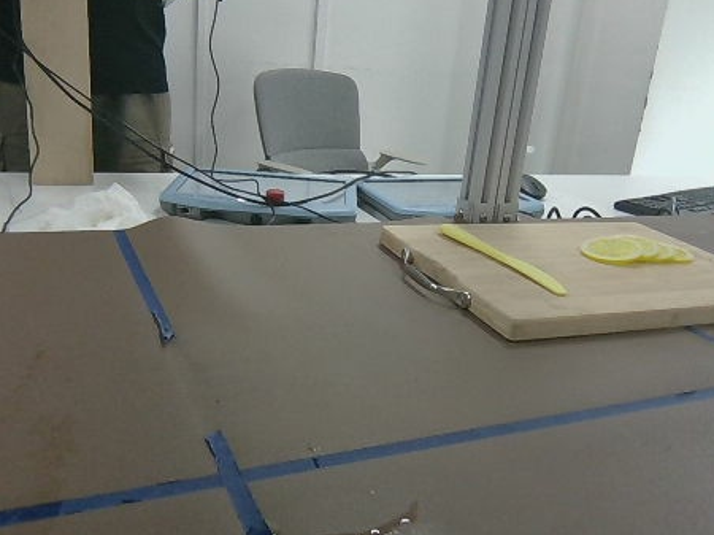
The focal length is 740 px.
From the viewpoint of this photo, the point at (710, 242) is 34 inches away.
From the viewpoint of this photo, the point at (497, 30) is 30 inches away.
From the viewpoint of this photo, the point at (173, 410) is 16 inches away.
